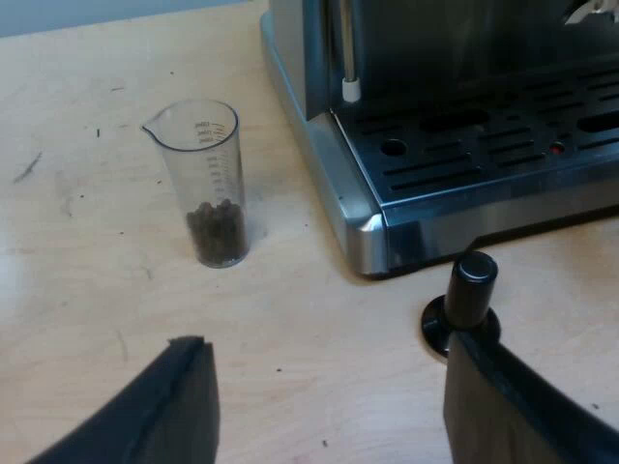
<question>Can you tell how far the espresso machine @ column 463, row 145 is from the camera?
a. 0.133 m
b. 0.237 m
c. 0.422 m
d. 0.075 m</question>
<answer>c.</answer>
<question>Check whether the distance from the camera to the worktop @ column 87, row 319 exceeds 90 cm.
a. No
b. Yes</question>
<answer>a.</answer>
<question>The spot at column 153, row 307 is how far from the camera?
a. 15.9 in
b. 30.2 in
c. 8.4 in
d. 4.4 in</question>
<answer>a.</answer>
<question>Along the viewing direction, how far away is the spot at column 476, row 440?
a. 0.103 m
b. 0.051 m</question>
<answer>a.</answer>
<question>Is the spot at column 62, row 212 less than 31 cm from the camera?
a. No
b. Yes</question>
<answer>a.</answer>
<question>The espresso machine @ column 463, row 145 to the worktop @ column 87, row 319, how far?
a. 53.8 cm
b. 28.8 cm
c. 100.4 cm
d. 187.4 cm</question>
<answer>b.</answer>
